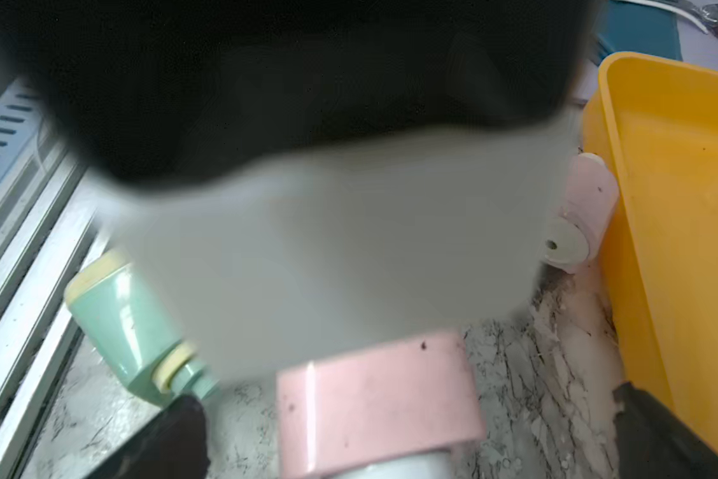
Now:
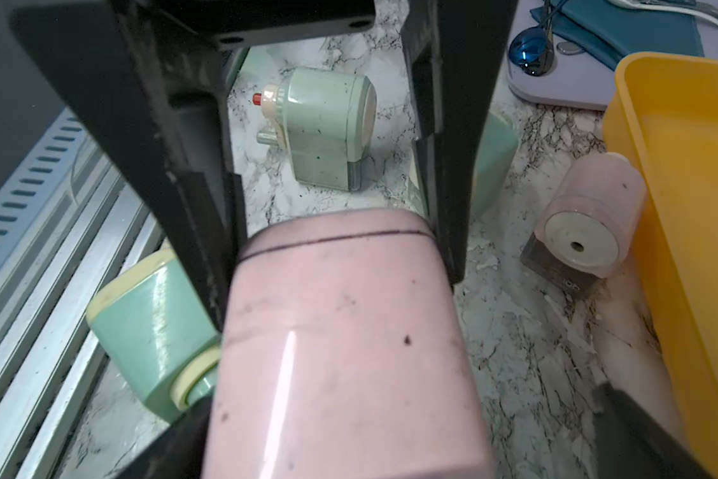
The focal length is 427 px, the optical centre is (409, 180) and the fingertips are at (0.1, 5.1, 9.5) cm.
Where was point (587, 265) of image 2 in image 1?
[558, 262]
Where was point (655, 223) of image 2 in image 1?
[623, 222]
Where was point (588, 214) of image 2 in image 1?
[564, 216]
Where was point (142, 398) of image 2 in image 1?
[123, 379]
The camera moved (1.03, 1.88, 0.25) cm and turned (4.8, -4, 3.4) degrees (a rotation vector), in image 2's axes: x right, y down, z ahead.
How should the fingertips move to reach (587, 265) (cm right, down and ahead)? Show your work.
Match in image 1: (558, 262)
Lens distortion: small
With the camera's turn undone = (558, 262) rotated by (-4.8, 4, -3.4) degrees = (602, 292)
Shift in y = 292 - 265 = 27 px
Pixels from centre = 292 - 180 = 112 px
Depth = (focal length × move down - pixels from centre × move ahead) / shift = (427 × 1.88 - 112 × 0.25) / 27 = (802.76 - 28) / 27 = 774.76 / 27 = 28.7 cm
Right of the camera ≈ 11.9 cm
Down from the camera ≈ 5.4 cm
From the fingertips = (right, down, depth) - fingertips = (11.9, 5.4, 28.7) - (0.1, 5.1, 9.5) = (11.8, 0.3, 19.2) cm
Between the fingers? no
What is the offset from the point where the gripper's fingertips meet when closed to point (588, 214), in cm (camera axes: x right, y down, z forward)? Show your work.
Match in image 1: (564, 216)
Lens distortion: small
With the camera's turn undone = (564, 216) rotated by (-4.8, 4, -3.4) degrees = (603, 243)
Shift in y = 243 - 214 = 29 px
Pixels from centre = 243 - 180 = 63 px
Depth = (focal length × move down - pixels from centre × move ahead) / shift = (427 × 1.88 - 63 × 0.25) / 29 = (802.76 - 15.75) / 29 = 787.01 / 29 = 27.1 cm
Right of the camera = (x - centre x) × depth / focal length = (588 - 409) × 27.1 / 427 = 11.4 cm
Down from the camera = (y - centre y) × depth / focal length = (214 - 180) × 27.1 / 427 = 2.2 cm
From the fingertips = (right, down, depth) - fingertips = (11.4, 2.2, 27.1) - (0.1, 5.1, 9.5) = (11.3, -2.9, 17.6) cm
Between the fingers? no
